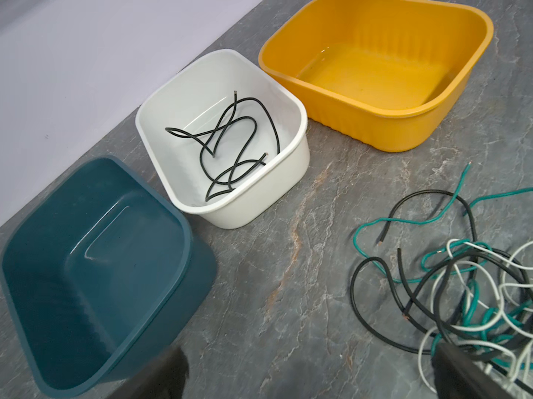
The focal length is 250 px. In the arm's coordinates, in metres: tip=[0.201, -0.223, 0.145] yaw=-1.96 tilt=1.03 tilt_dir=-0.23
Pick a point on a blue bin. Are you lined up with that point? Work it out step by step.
Blue bin: pixel (107, 269)
Where the gripper would land, going straight down: (343, 371)
Gap right in the picture ≈ -0.286 m
Gap up in the picture ≈ 0.107 m
Picture right, in the arm's axes = (cos(yaw), sin(yaw)) = (cos(-1.96), sin(-1.96)) = (-0.379, -0.925)
Picture up, in the arm's axes = (-sin(yaw), cos(yaw)) = (0.925, -0.379)
Move = gap right × picture right + gap up × picture up = -0.286 × (-0.379, -0.925) + 0.107 × (0.925, -0.379) = (0.207, 0.224) m
Target = tip + move = (0.201, -0.223) + (0.207, 0.224) = (0.408, 0.001) m
Distance to move = √(0.207² + 0.224²) = 0.305 m
Lined up (within 0.02 m)? 0.305 ≥ 0.02, so no
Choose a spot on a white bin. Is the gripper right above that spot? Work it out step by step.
White bin: pixel (186, 105)
Where the gripper would land, going straight down: (343, 371)
Gap right in the picture ≈ -0.204 m
Gap up in the picture ≈ 0.330 m
Picture right, in the arm's axes = (cos(yaw), sin(yaw)) = (cos(-1.96), sin(-1.96)) = (-0.379, -0.925)
Picture up, in the arm's axes = (-sin(yaw), cos(yaw)) = (0.925, -0.379)
Move = gap right × picture right + gap up × picture up = -0.204 × (-0.379, -0.925) + 0.330 × (0.925, -0.379) = (0.383, 0.064) m
Target = tip + move = (0.201, -0.223) + (0.383, 0.064) = (0.584, -0.159) m
Distance to move = √(0.383² + 0.064²) = 0.388 m
Lined up (within 0.02 m)? 0.388 ≥ 0.02, so no
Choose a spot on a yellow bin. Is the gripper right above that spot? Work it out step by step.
Yellow bin: pixel (374, 62)
Where the gripper would land, going straight down: (343, 371)
Gap right in the picture ≈ 0.078 m
Gap up in the picture ≈ 0.357 m
Picture right, in the arm's axes = (cos(yaw), sin(yaw)) = (cos(-1.96), sin(-1.96)) = (-0.379, -0.925)
Picture up, in the arm's axes = (-sin(yaw), cos(yaw)) = (0.925, -0.379)
Move = gap right × picture right + gap up × picture up = 0.078 × (-0.379, -0.925) + 0.357 × (0.925, -0.379) = (0.301, -0.207) m
Target = tip + move = (0.201, -0.223) + (0.301, -0.207) = (0.502, -0.430) m
Distance to move = √(0.301² + (-0.207)²) = 0.365 m
Lined up (within 0.02 m)? 0.365 ≥ 0.02, so no
